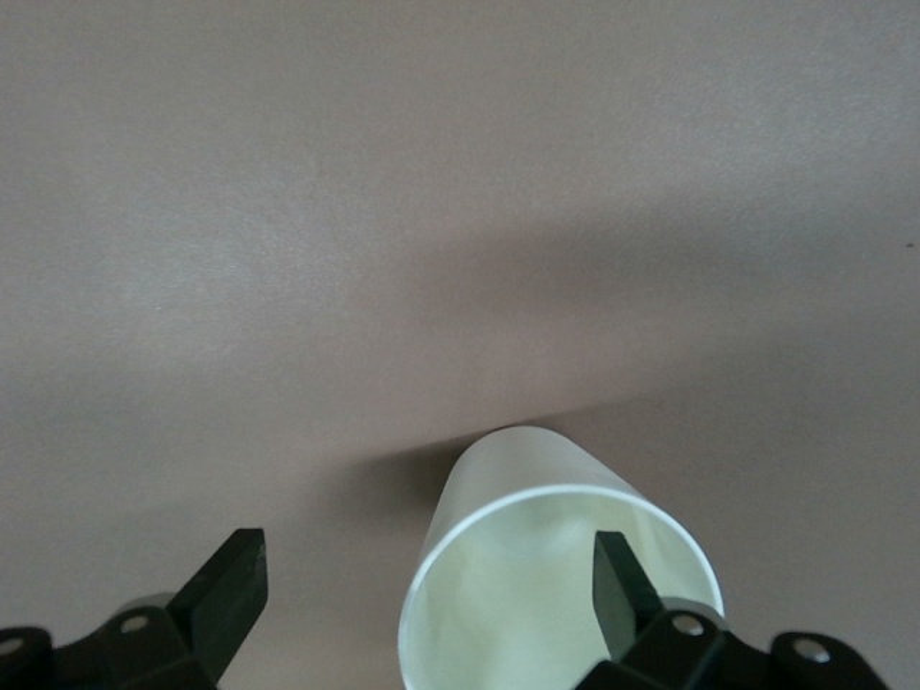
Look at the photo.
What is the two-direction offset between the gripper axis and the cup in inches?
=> right by 0.8 and down by 1.1
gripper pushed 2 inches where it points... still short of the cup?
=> No.
